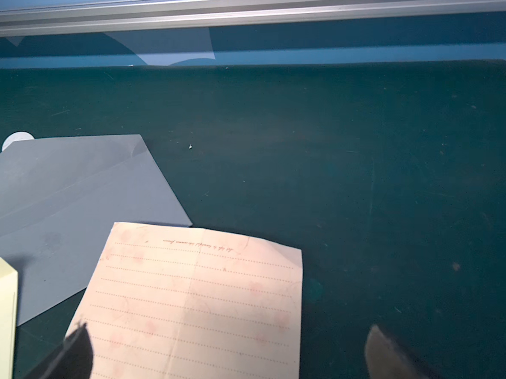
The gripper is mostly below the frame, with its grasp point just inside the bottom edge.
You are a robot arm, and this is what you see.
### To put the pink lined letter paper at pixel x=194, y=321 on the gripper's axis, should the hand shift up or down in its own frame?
down

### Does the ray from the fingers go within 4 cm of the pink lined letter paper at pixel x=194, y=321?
no

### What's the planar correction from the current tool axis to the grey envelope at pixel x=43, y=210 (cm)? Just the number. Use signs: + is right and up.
(-17.0, -5.3)

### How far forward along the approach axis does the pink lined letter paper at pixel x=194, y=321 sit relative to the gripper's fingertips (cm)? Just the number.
6.7

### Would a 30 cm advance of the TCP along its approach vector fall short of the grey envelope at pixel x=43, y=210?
no

